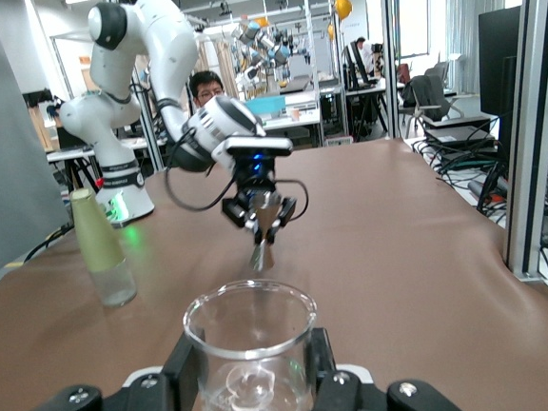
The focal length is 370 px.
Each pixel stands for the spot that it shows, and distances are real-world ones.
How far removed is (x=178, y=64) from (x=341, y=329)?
64.3 cm

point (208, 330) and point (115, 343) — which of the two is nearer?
point (208, 330)

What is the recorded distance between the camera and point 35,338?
2.231ft

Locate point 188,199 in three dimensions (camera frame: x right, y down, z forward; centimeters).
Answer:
(-30.7, -2.1, 133.5)

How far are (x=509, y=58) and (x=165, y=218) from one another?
3.606 ft

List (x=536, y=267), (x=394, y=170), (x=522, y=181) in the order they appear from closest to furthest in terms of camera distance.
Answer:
(x=522, y=181), (x=536, y=267), (x=394, y=170)

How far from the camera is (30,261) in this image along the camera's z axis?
3.415ft

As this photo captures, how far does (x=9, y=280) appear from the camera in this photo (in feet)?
3.080

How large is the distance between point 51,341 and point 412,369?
2.021 ft

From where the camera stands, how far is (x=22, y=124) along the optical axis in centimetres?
181.0

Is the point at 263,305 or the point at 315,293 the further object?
the point at 315,293

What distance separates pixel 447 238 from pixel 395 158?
684mm

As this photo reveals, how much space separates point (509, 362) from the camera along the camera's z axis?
456mm

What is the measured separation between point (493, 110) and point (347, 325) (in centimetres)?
100.2

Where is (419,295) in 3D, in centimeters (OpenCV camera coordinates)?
(24.5, 15.2, 61.3)

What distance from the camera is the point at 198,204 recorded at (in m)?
1.267

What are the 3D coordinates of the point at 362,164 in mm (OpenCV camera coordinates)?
(338, -158, 1411)

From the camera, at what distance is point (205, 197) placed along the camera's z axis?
1.326 m

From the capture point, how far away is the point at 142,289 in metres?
0.785

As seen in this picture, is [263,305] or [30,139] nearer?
[263,305]

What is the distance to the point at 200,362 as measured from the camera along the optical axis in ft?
0.450

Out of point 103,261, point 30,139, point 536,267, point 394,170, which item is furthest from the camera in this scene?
point 30,139

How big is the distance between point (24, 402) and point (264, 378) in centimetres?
58.7
